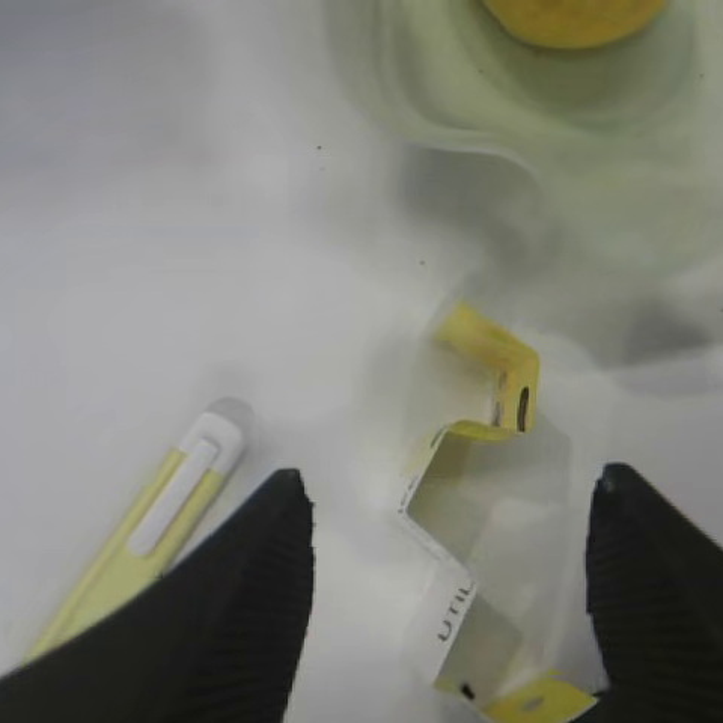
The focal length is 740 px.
> How much should the end effector move right or left, up or down, and forward or back to get to the waste paper @ column 455, row 615 in cm? Number only. Count right and up and forward as positive.
(0.3, -7.8, 5.0)
